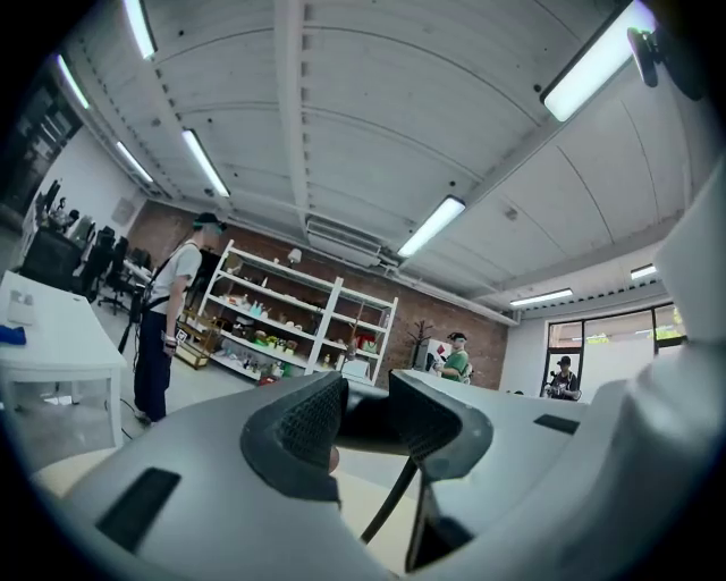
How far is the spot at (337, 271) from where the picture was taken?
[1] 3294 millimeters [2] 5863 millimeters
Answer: [1] 3294 millimeters
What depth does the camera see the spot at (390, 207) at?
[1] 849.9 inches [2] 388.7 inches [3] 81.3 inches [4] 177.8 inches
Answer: [3] 81.3 inches
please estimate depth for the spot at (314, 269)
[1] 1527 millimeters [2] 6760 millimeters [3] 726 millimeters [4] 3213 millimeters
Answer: [4] 3213 millimeters
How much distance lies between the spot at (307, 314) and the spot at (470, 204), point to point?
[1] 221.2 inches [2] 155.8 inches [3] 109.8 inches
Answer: [3] 109.8 inches
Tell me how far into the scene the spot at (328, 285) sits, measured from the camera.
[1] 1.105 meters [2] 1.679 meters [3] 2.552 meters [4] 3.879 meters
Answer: [3] 2.552 meters
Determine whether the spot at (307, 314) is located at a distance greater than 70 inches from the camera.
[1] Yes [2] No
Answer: [1] Yes
